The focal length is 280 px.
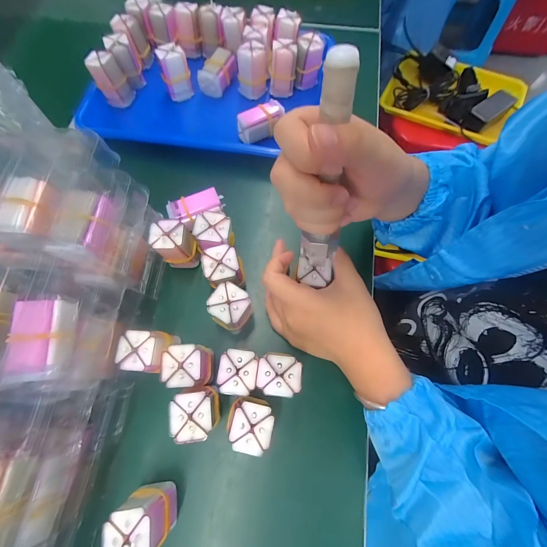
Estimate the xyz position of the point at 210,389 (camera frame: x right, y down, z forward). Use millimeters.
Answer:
(-57, 104, 254)

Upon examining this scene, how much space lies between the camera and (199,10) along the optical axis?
394 mm

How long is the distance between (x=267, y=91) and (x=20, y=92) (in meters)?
0.296

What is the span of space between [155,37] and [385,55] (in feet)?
2.240

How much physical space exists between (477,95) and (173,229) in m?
0.867

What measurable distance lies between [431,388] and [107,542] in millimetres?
257

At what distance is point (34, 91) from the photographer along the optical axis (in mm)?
511

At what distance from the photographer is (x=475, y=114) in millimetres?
713

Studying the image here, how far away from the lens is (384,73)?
869 mm

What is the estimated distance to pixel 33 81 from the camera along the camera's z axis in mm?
503

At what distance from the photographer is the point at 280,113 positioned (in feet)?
1.207

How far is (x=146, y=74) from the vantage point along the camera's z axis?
0.432m

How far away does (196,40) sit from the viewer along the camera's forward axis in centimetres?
41.6

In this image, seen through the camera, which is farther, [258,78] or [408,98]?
[408,98]

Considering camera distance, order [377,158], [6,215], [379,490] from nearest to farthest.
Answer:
[377,158] → [6,215] → [379,490]

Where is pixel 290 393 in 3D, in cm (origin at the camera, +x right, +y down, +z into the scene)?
(1.3, 9.5, 22.4)

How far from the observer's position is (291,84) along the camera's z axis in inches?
15.63

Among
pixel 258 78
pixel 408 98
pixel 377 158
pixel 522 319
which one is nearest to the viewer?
pixel 377 158

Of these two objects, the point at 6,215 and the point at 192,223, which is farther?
the point at 192,223

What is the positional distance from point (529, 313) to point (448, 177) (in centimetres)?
11.9

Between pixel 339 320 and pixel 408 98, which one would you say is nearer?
pixel 339 320

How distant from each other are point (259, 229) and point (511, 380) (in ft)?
0.887

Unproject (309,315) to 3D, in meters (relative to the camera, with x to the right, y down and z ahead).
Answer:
(0.031, 0.037, 0.248)
